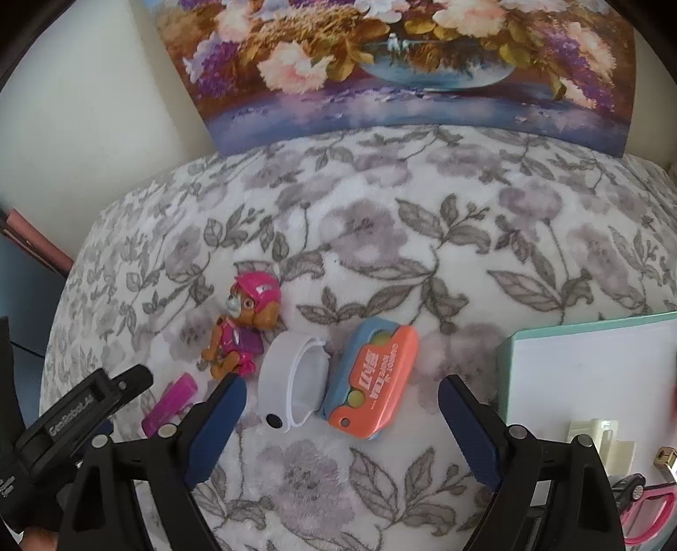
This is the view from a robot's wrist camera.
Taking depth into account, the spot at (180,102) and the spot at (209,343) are 41.0 cm apart.
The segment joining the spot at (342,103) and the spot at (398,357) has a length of 28.1 cm.
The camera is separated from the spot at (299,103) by 27.5 cm.
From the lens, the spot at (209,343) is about 20.1 cm away.
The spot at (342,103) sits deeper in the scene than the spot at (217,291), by 4.4 cm.
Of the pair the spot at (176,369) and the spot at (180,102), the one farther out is the spot at (180,102).
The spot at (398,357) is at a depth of 14.0 cm.
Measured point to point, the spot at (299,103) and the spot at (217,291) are 23.9 cm apart.
